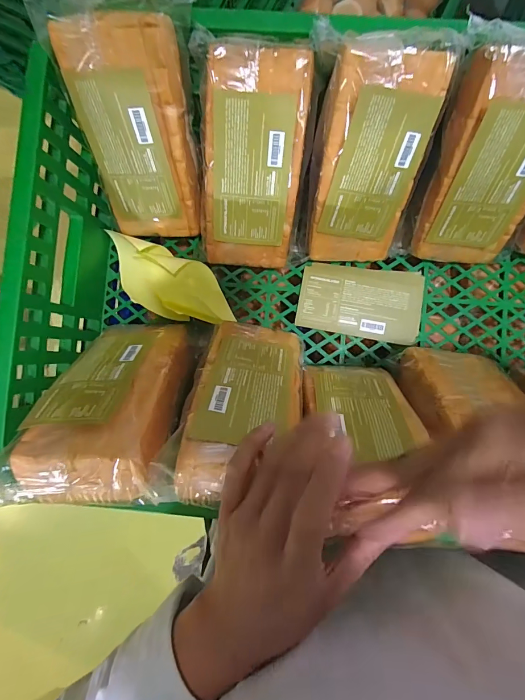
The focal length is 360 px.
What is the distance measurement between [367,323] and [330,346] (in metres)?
0.051

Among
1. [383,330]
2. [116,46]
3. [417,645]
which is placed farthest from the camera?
[383,330]

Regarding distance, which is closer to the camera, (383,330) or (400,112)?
(400,112)

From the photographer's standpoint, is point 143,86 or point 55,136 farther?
point 55,136

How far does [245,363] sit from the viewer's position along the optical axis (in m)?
0.327

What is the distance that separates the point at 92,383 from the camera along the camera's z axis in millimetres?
299

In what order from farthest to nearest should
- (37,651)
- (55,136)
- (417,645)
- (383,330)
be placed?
(37,651) > (383,330) > (55,136) > (417,645)

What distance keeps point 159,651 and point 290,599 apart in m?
0.125

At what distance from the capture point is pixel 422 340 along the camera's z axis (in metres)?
0.415

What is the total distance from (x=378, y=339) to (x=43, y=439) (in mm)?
340

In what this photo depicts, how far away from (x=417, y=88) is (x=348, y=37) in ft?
0.217

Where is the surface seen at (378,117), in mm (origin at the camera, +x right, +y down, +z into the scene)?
(94, -189, 281)

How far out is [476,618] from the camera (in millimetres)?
223

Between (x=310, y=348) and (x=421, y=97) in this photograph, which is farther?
(x=310, y=348)

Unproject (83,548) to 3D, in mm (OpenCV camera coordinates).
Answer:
(-846, 939, 1745)

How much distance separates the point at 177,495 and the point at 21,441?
0.384ft

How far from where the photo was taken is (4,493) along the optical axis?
0.253m

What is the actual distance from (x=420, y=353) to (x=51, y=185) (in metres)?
0.393

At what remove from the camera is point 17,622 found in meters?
1.563

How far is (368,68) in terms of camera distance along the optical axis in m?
0.260

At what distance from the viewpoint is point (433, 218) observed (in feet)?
1.141

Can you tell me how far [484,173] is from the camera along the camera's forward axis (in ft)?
1.003

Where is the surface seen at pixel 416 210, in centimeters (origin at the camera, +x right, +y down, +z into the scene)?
(16.7, -15.2, 37.8)
